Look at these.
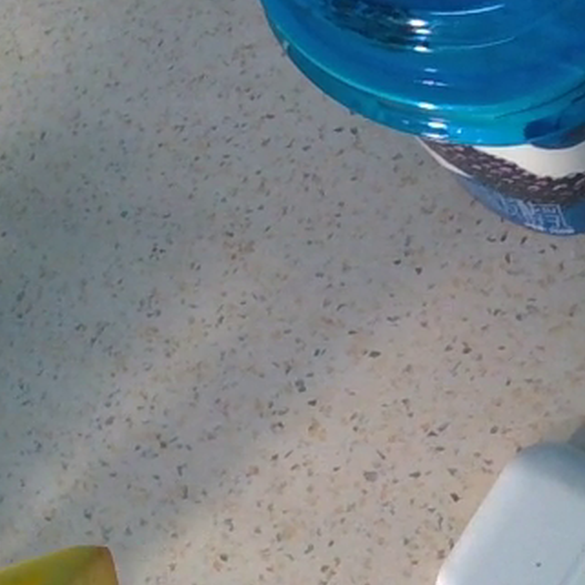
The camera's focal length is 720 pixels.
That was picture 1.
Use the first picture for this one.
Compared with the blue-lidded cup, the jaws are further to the left in the image.
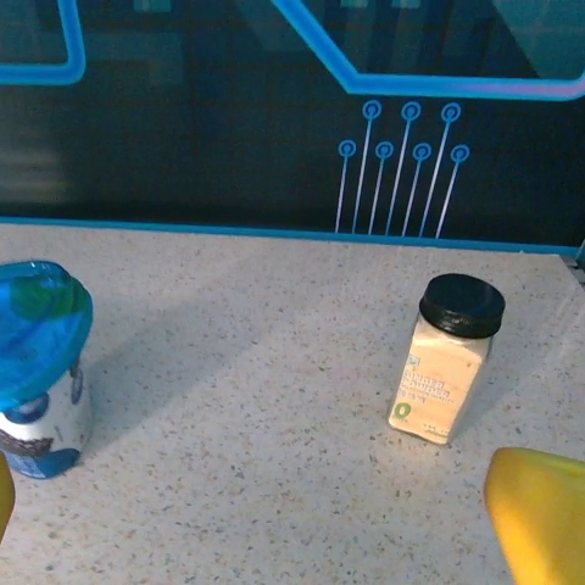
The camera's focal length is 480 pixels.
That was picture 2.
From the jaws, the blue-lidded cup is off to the left as seen in the photo.
